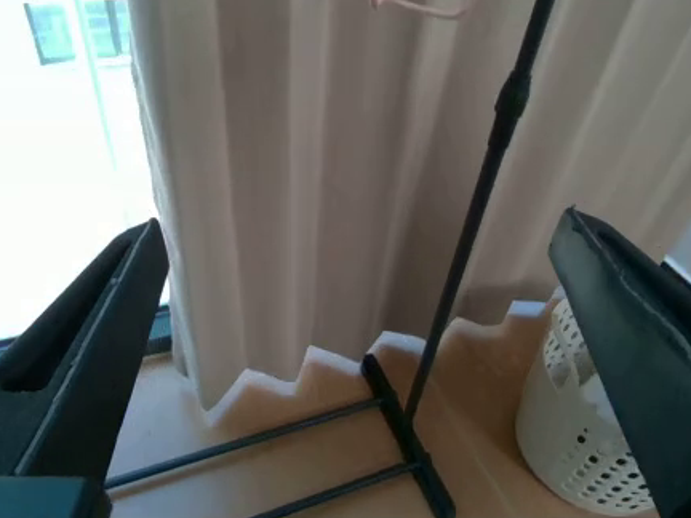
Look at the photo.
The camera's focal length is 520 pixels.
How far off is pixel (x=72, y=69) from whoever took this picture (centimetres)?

87.0 cm.

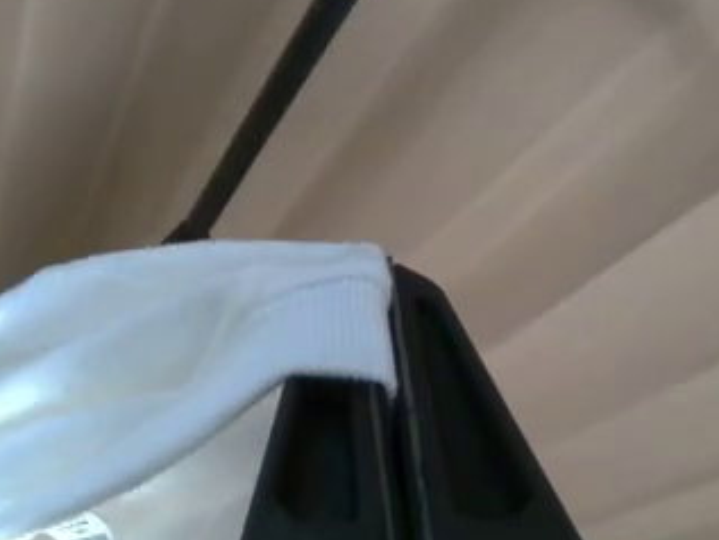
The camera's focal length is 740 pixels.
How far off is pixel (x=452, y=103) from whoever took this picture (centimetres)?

65.6 cm.

